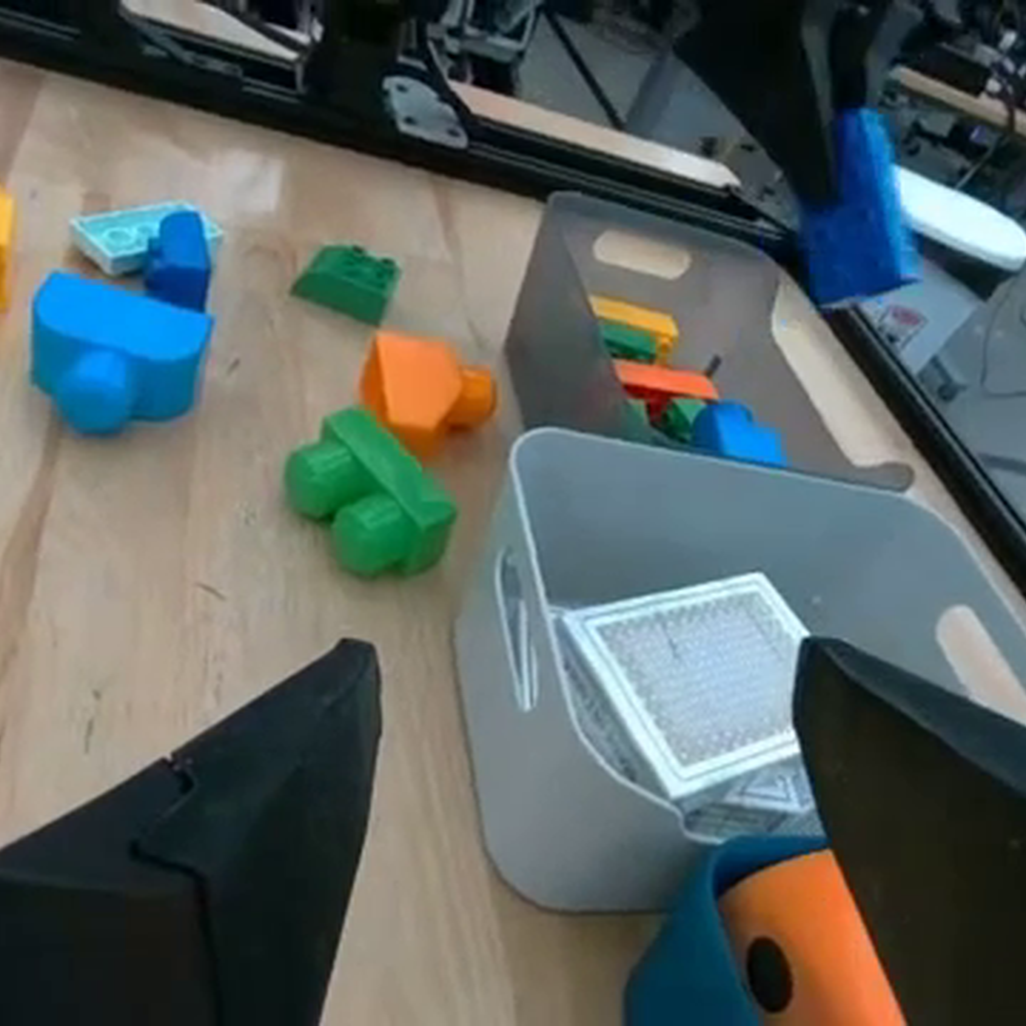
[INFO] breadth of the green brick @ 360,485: 4.0 cm
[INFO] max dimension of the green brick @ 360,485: 6.3 cm
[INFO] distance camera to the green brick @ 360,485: 34.6 cm
